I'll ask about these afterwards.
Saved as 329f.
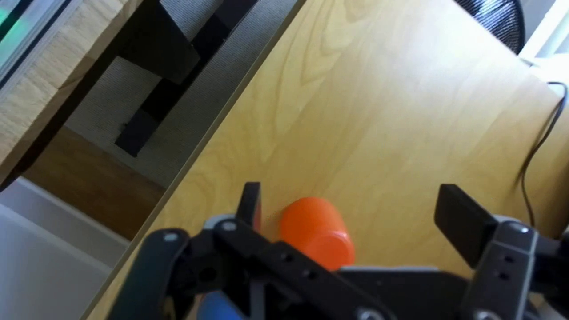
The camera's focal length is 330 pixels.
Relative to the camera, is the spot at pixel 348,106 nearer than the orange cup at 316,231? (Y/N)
N
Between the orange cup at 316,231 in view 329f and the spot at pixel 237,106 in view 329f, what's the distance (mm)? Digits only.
163
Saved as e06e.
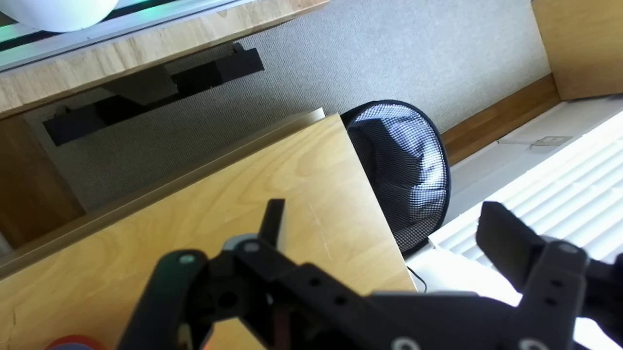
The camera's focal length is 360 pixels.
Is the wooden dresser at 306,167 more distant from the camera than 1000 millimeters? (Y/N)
N
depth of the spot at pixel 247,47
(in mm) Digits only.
1212
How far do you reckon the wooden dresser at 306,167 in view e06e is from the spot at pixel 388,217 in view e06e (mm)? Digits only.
587
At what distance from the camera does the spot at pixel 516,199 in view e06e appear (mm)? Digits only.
1025
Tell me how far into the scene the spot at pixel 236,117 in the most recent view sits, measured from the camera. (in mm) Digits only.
1227
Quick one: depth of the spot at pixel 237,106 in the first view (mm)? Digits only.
366
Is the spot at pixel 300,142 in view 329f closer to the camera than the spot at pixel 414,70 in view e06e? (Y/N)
Y
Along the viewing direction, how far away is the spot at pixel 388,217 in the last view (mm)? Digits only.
1026
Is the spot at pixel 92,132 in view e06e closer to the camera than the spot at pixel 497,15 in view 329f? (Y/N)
N
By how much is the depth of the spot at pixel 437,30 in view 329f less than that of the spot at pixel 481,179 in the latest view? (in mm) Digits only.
832
